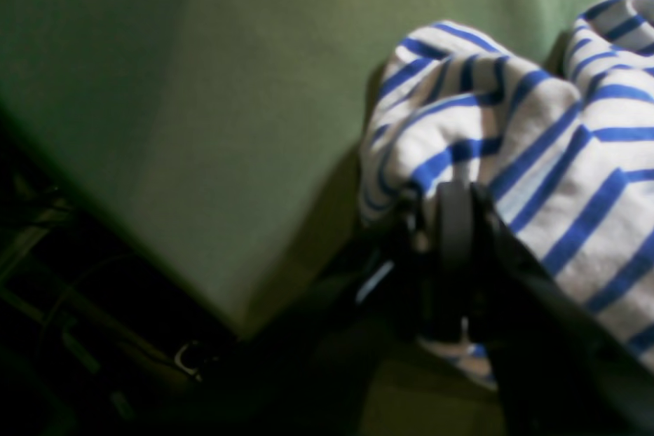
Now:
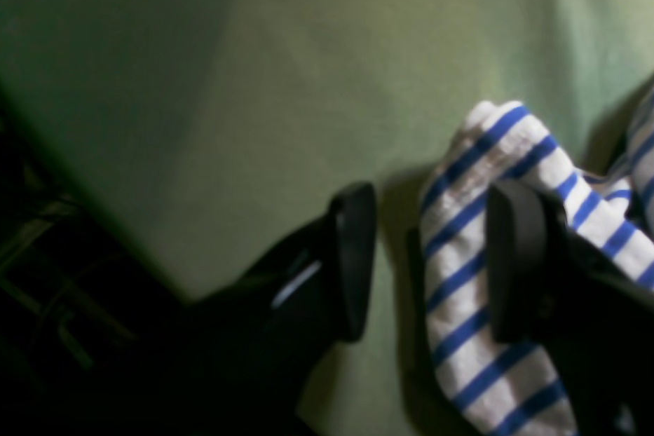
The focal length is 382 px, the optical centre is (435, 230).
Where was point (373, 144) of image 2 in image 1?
[341, 111]
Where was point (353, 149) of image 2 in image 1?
[322, 117]
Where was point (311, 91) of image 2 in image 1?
[276, 62]
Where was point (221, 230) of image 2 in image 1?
[196, 200]
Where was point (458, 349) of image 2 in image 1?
hidden
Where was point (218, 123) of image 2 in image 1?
[185, 97]
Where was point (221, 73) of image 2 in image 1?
[186, 49]
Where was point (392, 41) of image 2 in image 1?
[355, 9]
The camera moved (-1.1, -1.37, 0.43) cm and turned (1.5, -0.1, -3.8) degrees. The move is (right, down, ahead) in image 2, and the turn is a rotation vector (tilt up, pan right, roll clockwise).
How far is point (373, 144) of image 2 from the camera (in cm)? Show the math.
In image 1: (341, 111)
Lens distortion: small
With the camera's turn undone = (341, 111) rotated by (-1.5, 0.1, 3.8) degrees = (350, 116)
Parallax in y = 116 - 144 = -28 px
Pixels from centre = 116 - 230 = -114 px
Depth = (focal length * move down - pixels from centre * move ahead) / parallax = (382 * (-1.37) - (-114) * 0.43) / (-28) = (-523.34 - (-49.02)) / (-28) = -474.32 / (-28) = 16.9 cm
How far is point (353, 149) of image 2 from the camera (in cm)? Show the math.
In image 1: (322, 117)
Lens distortion: small
With the camera's turn undone = (322, 117) rotated by (-1.5, 0.1, 3.8) degrees = (331, 121)
Parallax in y = 121 - 149 = -28 px
Pixels from centre = 121 - 230 = -109 px
Depth = (focal length * move down - pixels from centre * move ahead) / parallax = (382 * (-1.37) - (-109) * 0.43) / (-28) = (-523.34 - (-46.87)) / (-28) = -476.47 / (-28) = 17.0 cm
